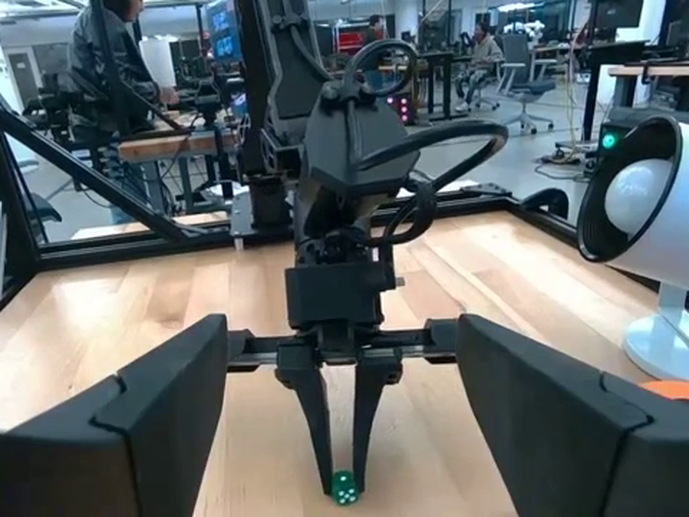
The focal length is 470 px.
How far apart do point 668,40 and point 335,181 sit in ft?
13.516

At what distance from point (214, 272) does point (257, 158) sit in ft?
0.544

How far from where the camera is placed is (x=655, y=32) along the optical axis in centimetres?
355.2

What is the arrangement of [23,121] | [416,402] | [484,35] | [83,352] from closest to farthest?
[416,402] < [83,352] < [23,121] < [484,35]

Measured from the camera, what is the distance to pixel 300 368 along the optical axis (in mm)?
275

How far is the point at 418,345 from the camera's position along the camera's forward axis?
0.293 metres

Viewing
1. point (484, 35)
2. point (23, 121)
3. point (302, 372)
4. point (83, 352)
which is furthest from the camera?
point (484, 35)

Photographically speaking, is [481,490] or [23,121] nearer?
[481,490]

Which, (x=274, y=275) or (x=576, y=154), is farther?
(x=576, y=154)

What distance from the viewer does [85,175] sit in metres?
0.600

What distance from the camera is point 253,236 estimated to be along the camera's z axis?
66.2 centimetres

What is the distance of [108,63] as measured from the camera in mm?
1767

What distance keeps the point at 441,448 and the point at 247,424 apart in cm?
13.8

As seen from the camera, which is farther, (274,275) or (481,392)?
(274,275)

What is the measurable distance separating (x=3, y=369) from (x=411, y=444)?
0.384 meters

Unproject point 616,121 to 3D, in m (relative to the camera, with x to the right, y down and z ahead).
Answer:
(1.833, -0.929, 3.309)

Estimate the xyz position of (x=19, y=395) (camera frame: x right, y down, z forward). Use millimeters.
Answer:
(-283, 120, 381)

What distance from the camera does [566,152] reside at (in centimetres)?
415.9

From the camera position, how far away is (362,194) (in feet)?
0.815

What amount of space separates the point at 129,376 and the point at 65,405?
0.010 m

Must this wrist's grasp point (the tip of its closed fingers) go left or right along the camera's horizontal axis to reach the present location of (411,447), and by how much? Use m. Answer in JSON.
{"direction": "right", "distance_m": 0.043}

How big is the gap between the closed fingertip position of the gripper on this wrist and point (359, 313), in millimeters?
169

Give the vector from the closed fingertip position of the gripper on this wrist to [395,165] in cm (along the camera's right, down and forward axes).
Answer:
(2.5, -6.6, 13.6)

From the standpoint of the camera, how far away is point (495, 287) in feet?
1.697

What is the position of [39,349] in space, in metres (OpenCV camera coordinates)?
(-0.310, 0.093, 0.447)

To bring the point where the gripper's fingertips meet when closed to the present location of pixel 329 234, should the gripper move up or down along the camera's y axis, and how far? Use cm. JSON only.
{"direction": "up", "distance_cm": 3.2}

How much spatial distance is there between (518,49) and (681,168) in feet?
18.247
